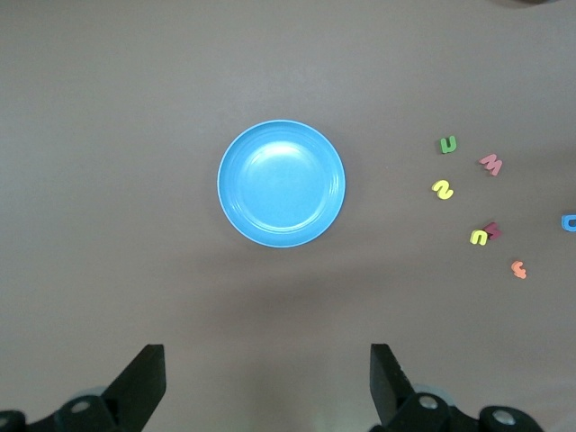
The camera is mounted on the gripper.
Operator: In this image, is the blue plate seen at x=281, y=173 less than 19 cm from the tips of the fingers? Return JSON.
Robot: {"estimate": false}
